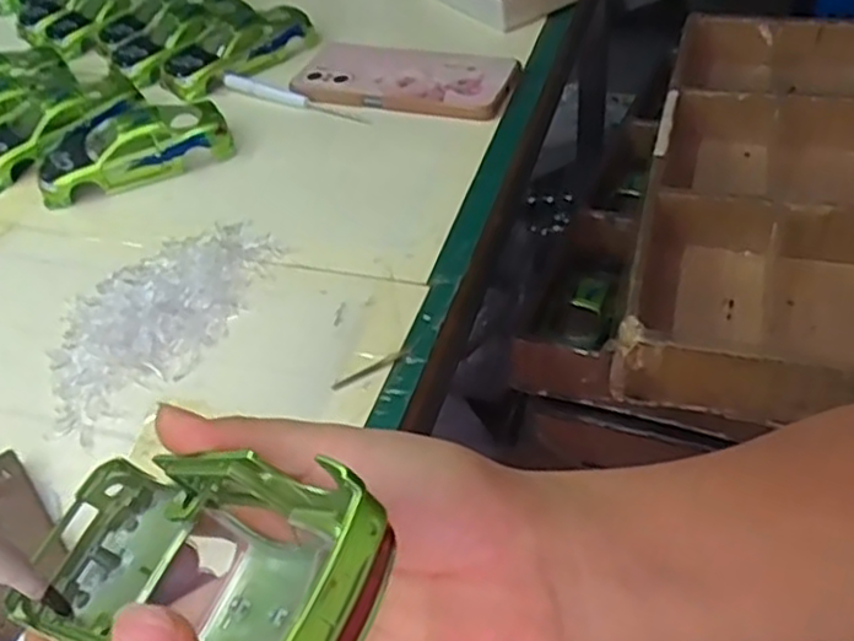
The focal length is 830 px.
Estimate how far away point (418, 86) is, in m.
0.609
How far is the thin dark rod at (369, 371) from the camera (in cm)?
41.4
